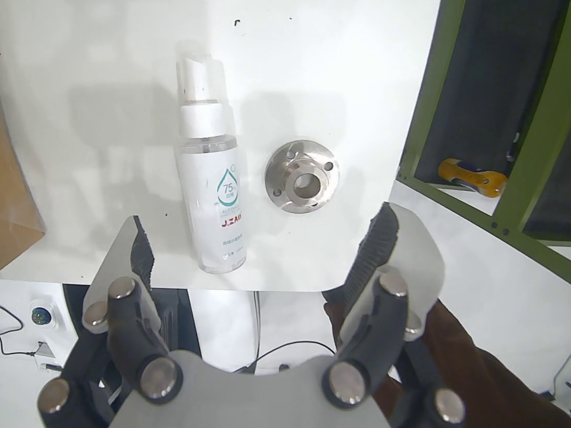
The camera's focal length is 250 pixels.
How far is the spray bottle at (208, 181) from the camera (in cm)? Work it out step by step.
Real span ≈ 14.1 cm
Edge pixels: (199, 57), (216, 272)
Span in the image = √((216 - 199)² + (272 - 57)²) = 216 px
Depth = focal length · real span / span in the image = 250 · 14.1 / 216 = 16.3 cm
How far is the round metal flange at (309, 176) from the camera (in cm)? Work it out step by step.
Real span ≈ 5.5 cm
Edge pixels: (264, 176), (338, 176)
Span in the image = 338 - 264 = 74 px
Depth = focal length · real span / span in the image = 250 · 5.5 / 74 = 18.6 cm
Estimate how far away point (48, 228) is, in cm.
20.8
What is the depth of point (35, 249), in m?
0.217
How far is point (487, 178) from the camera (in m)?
0.574
